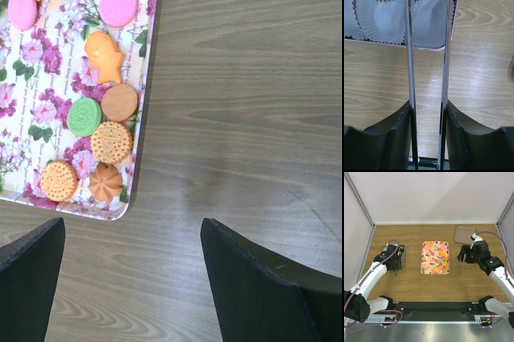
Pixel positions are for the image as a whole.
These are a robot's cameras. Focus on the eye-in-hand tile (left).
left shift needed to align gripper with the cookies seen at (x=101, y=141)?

Yes

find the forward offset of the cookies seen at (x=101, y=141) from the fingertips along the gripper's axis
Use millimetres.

176mm

